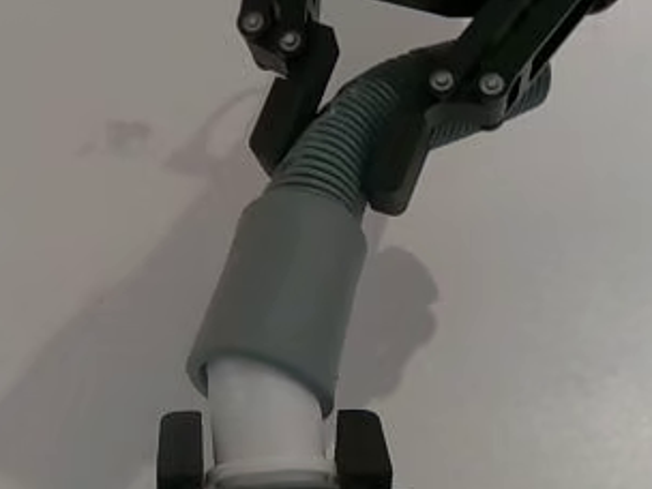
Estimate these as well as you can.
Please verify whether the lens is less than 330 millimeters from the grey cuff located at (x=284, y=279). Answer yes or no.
yes

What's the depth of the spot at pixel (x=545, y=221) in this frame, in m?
~0.315 meters

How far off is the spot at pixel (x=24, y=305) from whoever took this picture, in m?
~0.298 meters

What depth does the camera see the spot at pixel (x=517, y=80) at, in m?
~0.186 meters

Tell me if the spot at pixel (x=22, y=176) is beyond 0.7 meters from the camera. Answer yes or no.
no

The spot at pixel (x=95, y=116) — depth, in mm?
~367 millimeters

